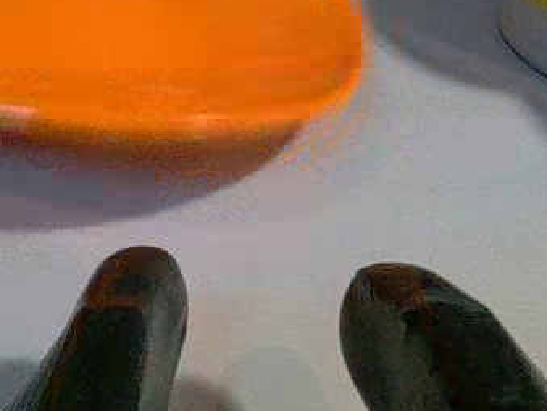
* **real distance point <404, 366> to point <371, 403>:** 1.8 cm
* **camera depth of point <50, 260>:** 14.5 cm
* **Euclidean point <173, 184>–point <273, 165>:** 3.1 cm
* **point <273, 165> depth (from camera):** 18.8 cm
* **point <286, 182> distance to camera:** 18.5 cm
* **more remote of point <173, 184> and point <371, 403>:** point <173, 184>
